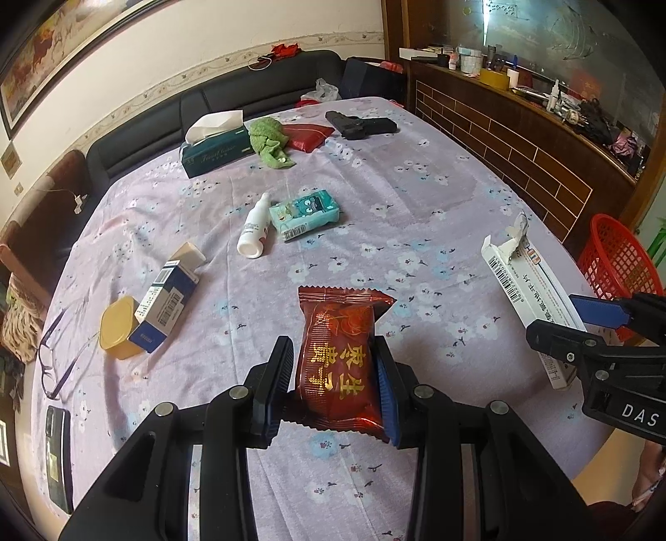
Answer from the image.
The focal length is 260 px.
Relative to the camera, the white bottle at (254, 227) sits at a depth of 0.274 metres.
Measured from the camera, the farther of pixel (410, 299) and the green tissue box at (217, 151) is the green tissue box at (217, 151).
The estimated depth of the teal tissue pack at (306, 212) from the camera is 0.291 metres.
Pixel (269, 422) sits 0.067 metres from the camera.
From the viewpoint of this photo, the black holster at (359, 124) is 0.434 metres away.
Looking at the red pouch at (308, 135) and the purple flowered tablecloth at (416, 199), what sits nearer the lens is the purple flowered tablecloth.
